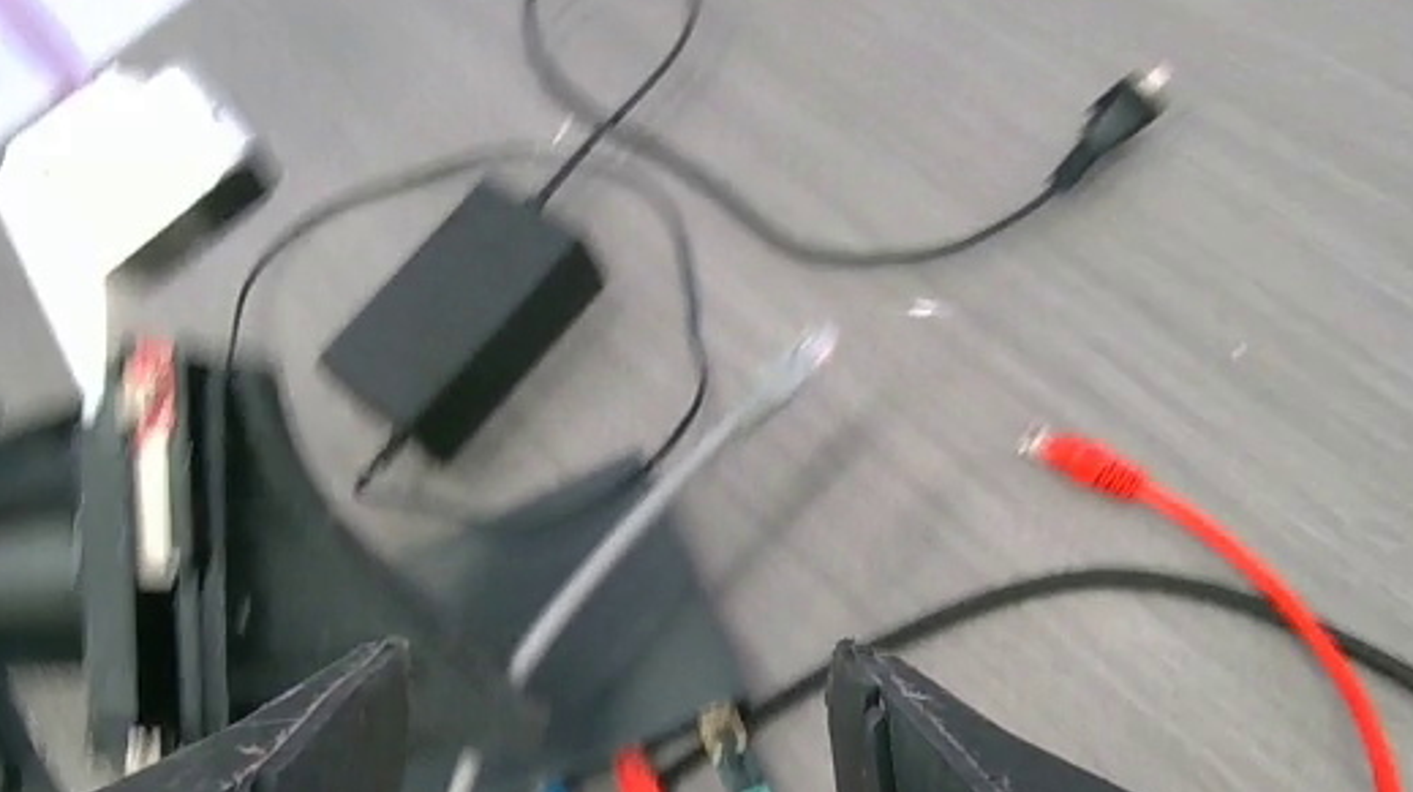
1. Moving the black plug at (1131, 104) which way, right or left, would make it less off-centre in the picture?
left
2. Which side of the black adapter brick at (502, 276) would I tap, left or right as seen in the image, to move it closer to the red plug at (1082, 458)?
left
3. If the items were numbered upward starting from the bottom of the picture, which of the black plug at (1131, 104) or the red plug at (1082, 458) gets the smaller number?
the red plug
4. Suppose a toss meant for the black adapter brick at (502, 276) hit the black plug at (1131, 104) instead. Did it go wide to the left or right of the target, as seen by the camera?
right
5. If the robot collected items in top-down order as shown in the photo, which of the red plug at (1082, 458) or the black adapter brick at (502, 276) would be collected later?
the red plug
